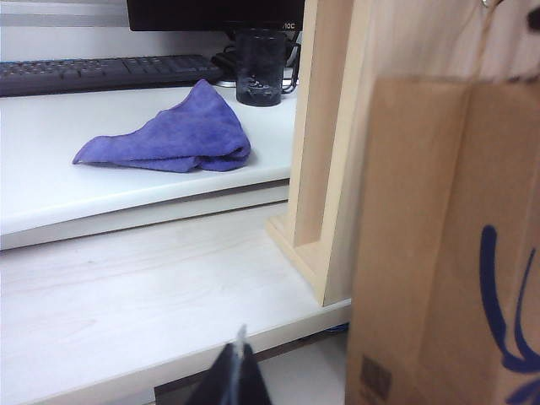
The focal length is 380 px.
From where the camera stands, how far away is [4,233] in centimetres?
31.0

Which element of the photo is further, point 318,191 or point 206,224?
point 206,224

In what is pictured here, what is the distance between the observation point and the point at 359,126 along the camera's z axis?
0.817ft

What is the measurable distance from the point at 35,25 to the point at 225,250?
0.575 metres

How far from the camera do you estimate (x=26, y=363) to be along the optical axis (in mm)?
262

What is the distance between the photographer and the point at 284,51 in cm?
56.8

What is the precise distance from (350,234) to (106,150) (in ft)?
0.787

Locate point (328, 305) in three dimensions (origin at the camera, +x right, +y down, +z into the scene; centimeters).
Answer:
(4.4, 8.7, 32.9)

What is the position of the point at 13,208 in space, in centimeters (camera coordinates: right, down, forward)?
(-21.7, 0.4, 31.7)

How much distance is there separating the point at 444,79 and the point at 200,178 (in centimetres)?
23.3

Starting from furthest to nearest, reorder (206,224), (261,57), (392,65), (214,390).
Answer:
(261,57), (206,224), (392,65), (214,390)

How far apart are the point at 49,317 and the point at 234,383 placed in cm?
27.3

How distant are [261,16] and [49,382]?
0.633 m

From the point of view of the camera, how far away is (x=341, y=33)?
0.275m

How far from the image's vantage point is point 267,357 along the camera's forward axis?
1.122 feet

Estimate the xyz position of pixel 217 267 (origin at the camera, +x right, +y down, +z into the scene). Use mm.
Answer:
(-56, 60, 357)

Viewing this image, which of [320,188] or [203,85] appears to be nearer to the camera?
[320,188]

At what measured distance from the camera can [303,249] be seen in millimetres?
364

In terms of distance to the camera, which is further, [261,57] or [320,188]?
[261,57]

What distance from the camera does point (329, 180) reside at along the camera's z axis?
281 mm

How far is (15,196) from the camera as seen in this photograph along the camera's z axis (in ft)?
1.089

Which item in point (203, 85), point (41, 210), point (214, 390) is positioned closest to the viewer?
point (214, 390)

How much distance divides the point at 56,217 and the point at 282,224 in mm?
205
